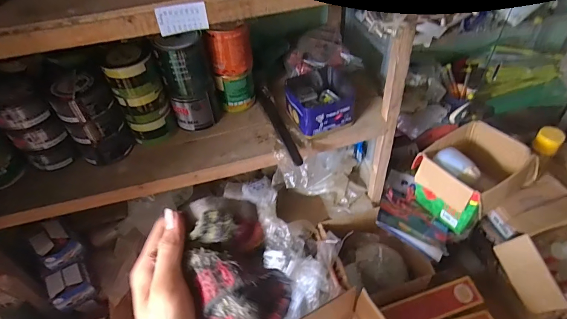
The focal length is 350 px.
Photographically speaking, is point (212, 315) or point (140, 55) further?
point (140, 55)

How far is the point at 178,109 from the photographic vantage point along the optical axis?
0.813m

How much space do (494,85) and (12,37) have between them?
4.323 ft

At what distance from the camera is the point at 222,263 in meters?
0.288

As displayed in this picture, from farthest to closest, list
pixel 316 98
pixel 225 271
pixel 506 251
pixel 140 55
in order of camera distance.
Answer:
1. pixel 506 251
2. pixel 316 98
3. pixel 140 55
4. pixel 225 271

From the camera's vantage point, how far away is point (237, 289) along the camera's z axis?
275mm

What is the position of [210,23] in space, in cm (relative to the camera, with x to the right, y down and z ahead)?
(-11.6, -21.5, 55.5)

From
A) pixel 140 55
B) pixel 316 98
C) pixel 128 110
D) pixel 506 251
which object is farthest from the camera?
pixel 506 251

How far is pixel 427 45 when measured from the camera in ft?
2.924

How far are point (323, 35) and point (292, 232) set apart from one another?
57.4 cm

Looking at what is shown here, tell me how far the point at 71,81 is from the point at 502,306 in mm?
1322

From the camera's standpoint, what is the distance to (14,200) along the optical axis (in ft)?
2.520

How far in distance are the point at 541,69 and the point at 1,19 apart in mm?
1457

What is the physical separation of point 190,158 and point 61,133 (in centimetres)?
27.0

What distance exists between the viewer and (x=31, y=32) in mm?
499

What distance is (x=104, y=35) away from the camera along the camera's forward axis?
20.55 inches

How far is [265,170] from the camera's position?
109.3 centimetres

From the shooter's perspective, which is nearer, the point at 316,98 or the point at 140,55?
the point at 140,55

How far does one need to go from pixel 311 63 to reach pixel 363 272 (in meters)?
0.617

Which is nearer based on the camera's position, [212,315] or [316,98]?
[212,315]

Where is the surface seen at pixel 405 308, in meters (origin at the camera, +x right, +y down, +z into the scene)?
(0.342, 0.418, 0.982)

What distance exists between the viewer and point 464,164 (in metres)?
0.960

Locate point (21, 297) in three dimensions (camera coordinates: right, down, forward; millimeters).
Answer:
(-639, 337, 852)
